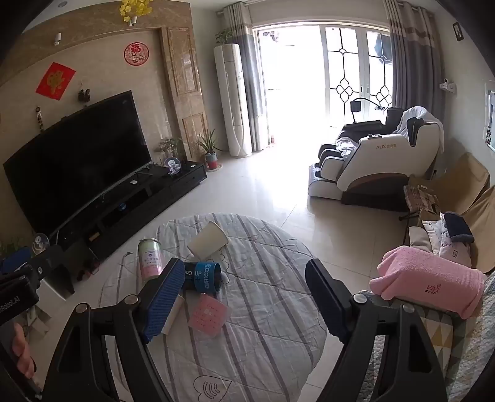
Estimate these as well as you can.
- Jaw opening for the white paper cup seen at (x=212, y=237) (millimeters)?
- 60mm.
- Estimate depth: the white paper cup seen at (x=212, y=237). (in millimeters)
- 447mm.
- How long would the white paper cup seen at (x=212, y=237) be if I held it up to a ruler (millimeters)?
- 90mm.
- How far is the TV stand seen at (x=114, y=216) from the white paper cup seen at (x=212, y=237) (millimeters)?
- 1556mm.
